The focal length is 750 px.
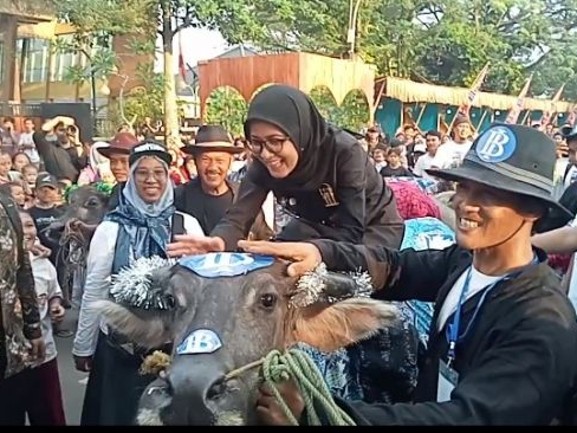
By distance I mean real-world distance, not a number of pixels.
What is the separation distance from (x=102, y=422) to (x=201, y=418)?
2.01 m

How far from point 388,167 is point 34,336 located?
22.3 feet

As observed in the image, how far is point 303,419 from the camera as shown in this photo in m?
1.83

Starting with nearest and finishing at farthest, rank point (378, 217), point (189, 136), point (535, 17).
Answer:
point (378, 217) → point (189, 136) → point (535, 17)

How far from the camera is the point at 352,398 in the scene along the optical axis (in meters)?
2.73

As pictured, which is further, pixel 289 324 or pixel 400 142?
pixel 400 142

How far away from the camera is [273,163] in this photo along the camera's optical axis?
3086 millimetres

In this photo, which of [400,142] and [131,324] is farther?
[400,142]

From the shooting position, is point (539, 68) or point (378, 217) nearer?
point (378, 217)

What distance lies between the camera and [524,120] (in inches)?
1010

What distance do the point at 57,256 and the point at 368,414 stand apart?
5113 millimetres

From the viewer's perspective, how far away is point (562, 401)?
2044 mm

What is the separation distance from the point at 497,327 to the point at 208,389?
79 cm

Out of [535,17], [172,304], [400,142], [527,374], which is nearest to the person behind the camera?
[527,374]

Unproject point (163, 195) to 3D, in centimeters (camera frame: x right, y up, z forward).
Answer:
(-69, 11, 415)

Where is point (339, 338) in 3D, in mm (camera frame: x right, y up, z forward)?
(164, -389, 2397)

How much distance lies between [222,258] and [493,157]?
864mm

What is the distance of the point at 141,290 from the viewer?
2351 millimetres

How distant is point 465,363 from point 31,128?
12587 mm

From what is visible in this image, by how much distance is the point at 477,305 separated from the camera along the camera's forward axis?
2.16m

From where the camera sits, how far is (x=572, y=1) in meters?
30.9

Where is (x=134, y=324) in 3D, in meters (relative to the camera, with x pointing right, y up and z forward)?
(-0.49, -0.34, 2.40)

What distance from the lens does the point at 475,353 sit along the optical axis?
2.06 meters
